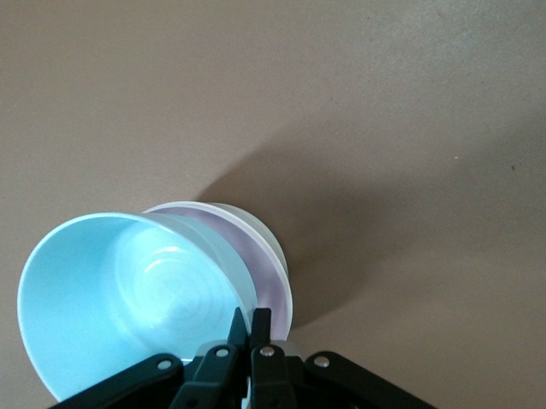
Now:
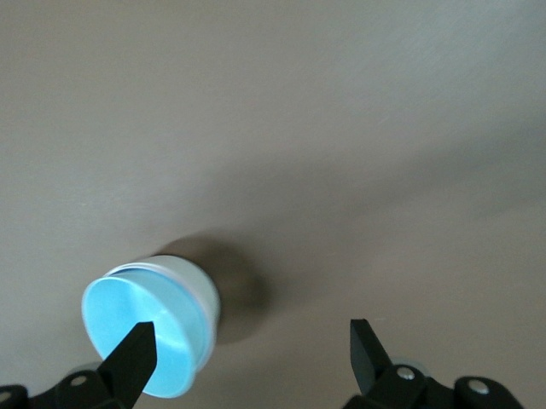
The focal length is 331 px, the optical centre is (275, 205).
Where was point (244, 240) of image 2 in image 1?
[320, 160]
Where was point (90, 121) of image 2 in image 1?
[85, 28]
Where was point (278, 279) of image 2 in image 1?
[378, 211]
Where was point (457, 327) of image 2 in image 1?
out of view
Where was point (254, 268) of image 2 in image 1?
[340, 201]
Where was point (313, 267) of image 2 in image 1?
[432, 182]
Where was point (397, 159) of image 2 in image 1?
out of view
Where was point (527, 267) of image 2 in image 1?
out of view
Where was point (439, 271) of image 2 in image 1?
out of view
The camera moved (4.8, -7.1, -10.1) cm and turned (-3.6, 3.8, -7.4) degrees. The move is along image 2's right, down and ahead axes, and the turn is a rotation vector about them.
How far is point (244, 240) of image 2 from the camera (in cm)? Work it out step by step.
Match in image 1: (320, 160)
Lens distortion: small
Corrected for the turn = (320, 160) rotated by (3.6, -3.8, 7.4) degrees = (305, 144)
Disparity in y = 144 - 240 = -96 px
Pixels from centre = 144 - 205 = -61 px
Depth = (focal length · move down - pixels from centre · move ahead) / disparity = (331 · (-7.1) - (-61) · (-10.1)) / (-96) = (-2350.1 - 616.1) / (-96) = -2966.2 / (-96) = 30.9 cm
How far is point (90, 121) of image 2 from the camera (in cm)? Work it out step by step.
Match in image 1: (85, 28)
Lens distortion: small
Corrected for the turn = (85, 28) rotated by (3.6, -3.8, 7.4) degrees = (74, -34)
Disparity in y = -34 - 121 = -155 px
Pixels from centre = -34 - 205 = -239 px
Depth = (focal length · move down - pixels from centre · move ahead) / disparity = (331 · (-7.1) - (-239) · (-10.1)) / (-155) = (-2350.1 - 2413.9) / (-155) = -4764 / (-155) = 30.7 cm
